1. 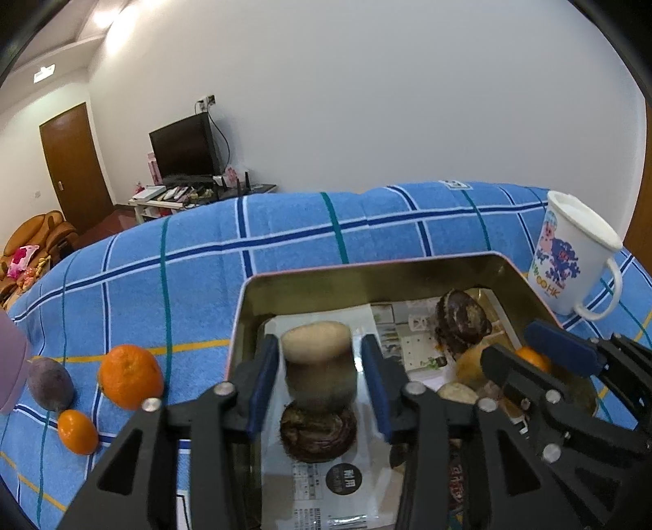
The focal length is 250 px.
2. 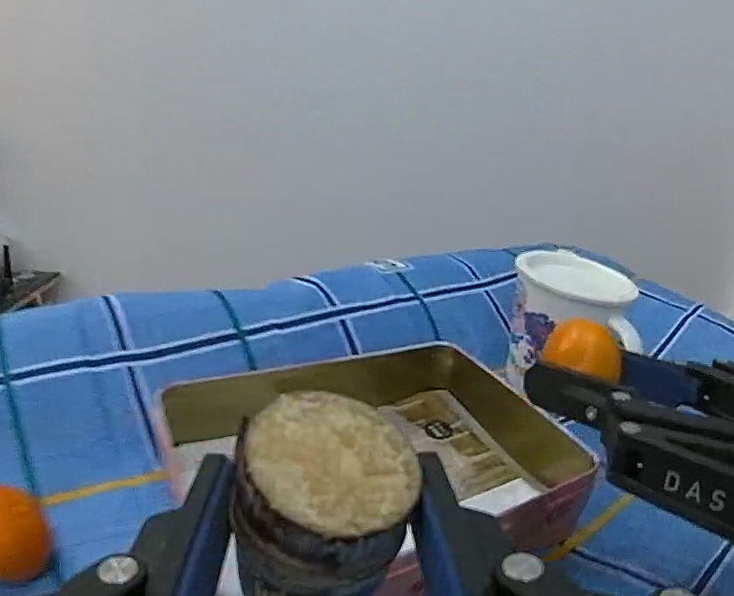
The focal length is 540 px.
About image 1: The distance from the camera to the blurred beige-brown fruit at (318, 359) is 0.09m.
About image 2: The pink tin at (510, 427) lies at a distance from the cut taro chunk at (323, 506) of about 0.25m.
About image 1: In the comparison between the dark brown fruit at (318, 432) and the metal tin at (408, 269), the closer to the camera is the dark brown fruit.
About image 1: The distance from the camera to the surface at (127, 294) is 0.18m.
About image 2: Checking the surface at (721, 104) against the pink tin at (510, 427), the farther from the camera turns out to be the surface at (721, 104).
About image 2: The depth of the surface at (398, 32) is 1.17m.
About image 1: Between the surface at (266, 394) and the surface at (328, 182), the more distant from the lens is the surface at (328, 182).
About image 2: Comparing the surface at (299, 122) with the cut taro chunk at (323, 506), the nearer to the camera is the cut taro chunk at (323, 506).
